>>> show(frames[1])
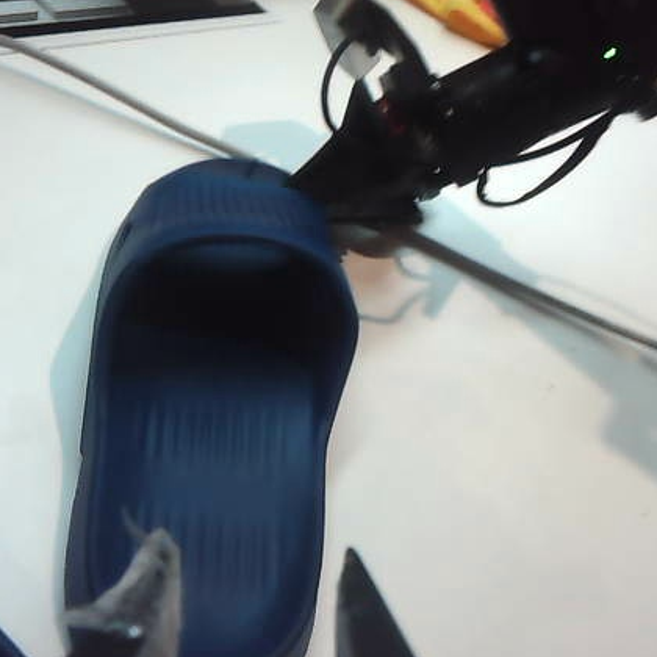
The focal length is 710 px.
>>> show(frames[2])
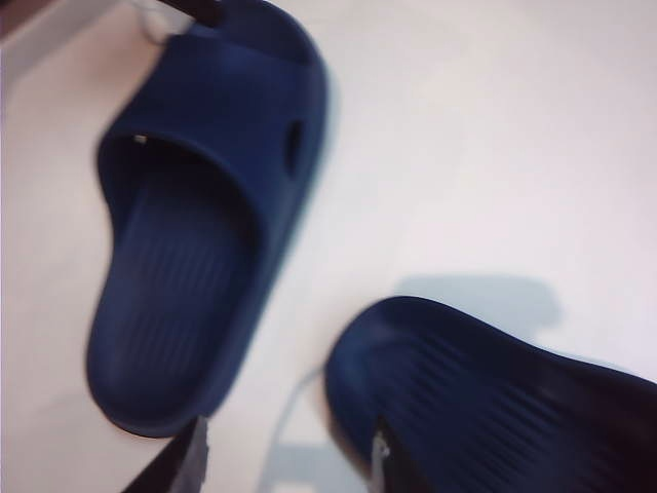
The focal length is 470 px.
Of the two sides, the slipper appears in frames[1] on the left.
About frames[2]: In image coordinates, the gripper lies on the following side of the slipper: right.
